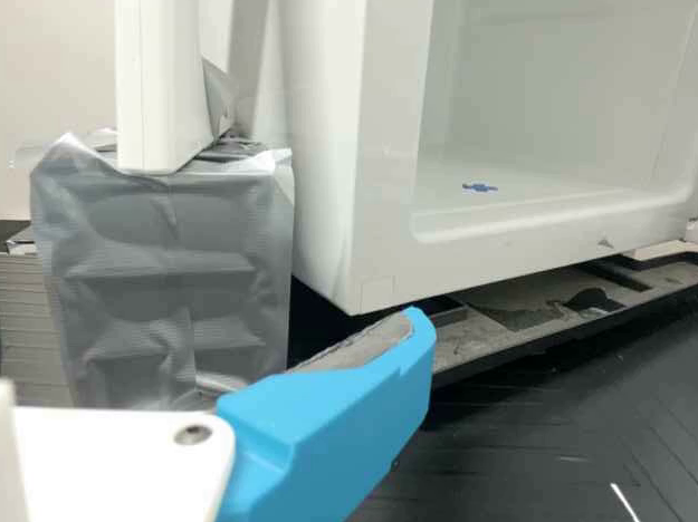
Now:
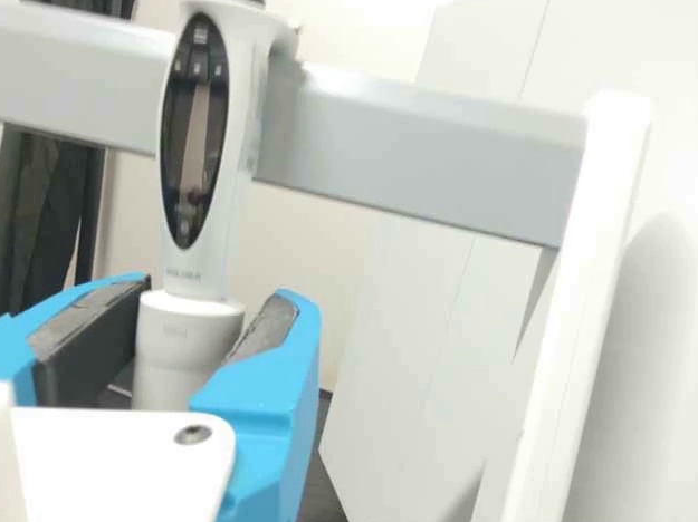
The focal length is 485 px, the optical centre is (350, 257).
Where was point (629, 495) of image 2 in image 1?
out of view
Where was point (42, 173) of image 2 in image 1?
out of view
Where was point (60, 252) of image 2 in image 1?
out of view
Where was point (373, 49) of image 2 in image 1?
out of view
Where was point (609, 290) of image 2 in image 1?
out of view
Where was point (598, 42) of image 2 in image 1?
out of view
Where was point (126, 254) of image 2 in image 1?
out of view
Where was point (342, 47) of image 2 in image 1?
out of view
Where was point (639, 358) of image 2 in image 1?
out of view
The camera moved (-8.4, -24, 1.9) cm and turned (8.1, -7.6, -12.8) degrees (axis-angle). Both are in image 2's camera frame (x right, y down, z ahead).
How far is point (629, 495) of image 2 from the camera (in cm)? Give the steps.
Same point in image 1: out of view, so can't triangulate
Depth by eye ≈ 20.5 cm
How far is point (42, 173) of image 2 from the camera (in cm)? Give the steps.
Same point in image 1: out of view, so can't triangulate
Depth by eye ≈ 102.9 cm
